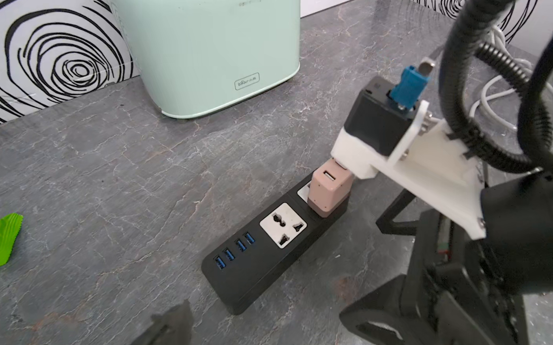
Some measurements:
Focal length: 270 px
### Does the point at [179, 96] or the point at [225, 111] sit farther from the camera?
The point at [225, 111].

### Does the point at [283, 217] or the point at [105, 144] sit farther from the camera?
The point at [105, 144].

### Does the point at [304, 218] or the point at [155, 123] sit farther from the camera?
The point at [155, 123].

